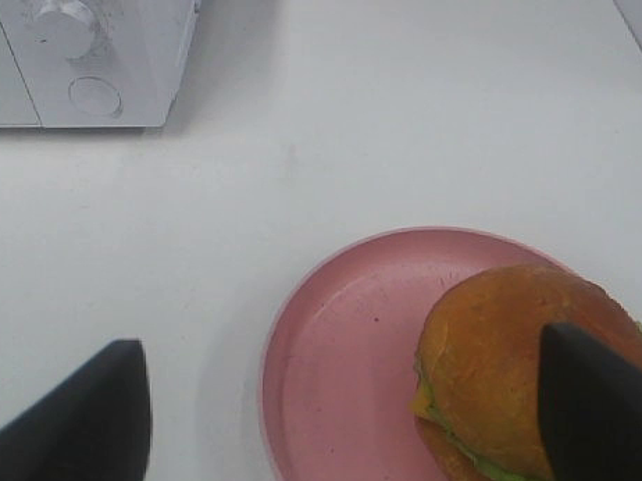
please estimate depth for the spot at pixel (x=185, y=299)
Measure in meters. Number only.
=> 0.441
For the log: distance between the spot at pixel (x=478, y=206) and the spot at pixel (x=589, y=264)? Measure in meters. Number only.
=> 0.083
Is the spot at pixel (x=107, y=426) more in the foreground than the spot at pixel (x=589, y=264)? (yes/no)
=> yes
